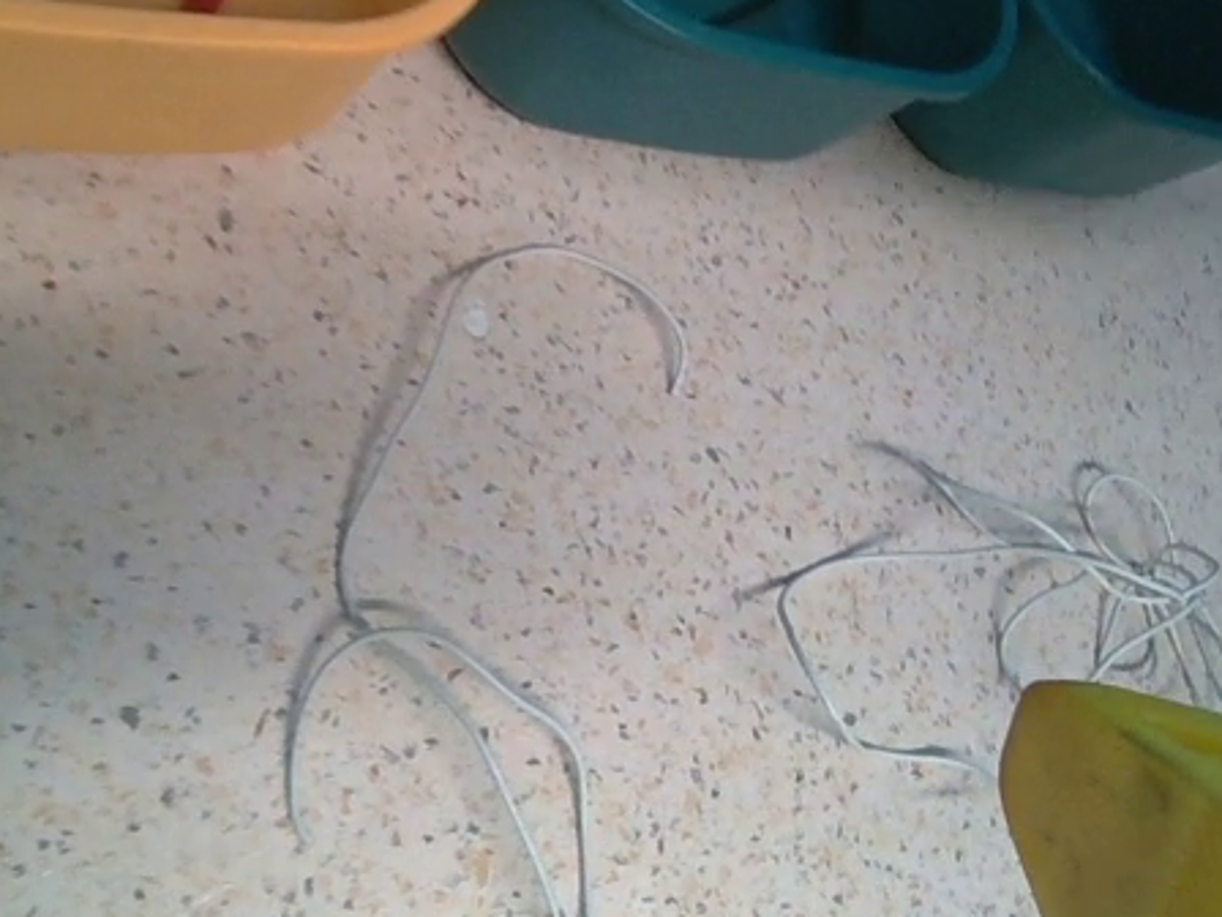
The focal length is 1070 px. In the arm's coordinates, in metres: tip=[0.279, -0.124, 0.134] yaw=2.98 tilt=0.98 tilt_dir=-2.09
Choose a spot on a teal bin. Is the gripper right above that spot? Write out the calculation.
Teal bin: at (1160, 61)
Where the gripper would land: (160, 772)
Error right in the picture ≈ 0.343 m
Error up in the picture ≈ 0.264 m
Picture right, in the arm's axes = (cos(yaw), sin(yaw)) = (cos(2.98), sin(2.98)) = (-0.987, 0.161)
Picture up, in the arm's axes = (-sin(yaw), cos(yaw)) = (-0.161, -0.987)
Move = error right × picture right + error up × picture up = 0.343 × (-0.987, 0.161) + 0.264 × (-0.161, -0.987) = (-0.381, -0.205) m
Target = tip + move = (0.279, -0.124) + (-0.381, -0.205) = (-0.102, -0.329) m
Distance to move = √((-0.381)² + (-0.205)²) = 0.433 m
Lined up (within 0.02 m)? 0.433 ≥ 0.02, so no
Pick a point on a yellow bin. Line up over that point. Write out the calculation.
Yellow bin: at (64, 53)
Where the gripper would land: (160, 772)
Error right in the picture ≈ -0.042 m
Error up in the picture ≈ 0.105 m
Picture right, in the arm's axes = (cos(yaw), sin(yaw)) = (cos(2.98), sin(2.98)) = (-0.987, 0.161)
Picture up, in the arm's axes = (-sin(yaw), cos(yaw)) = (-0.161, -0.987)
Move = error right × picture right + error up × picture up = -0.042 × (-0.987, 0.161) + 0.105 × (-0.161, -0.987) = (0.025, -0.110) m
Target = tip + move = (0.279, -0.124) + (0.025, -0.110) = (0.304, -0.234) m
Distance to move = √(0.025² + (-0.110)²) = 0.113 m
Lined up before moving (within 0.02 m)? 0.113 ≥ 0.02, so no
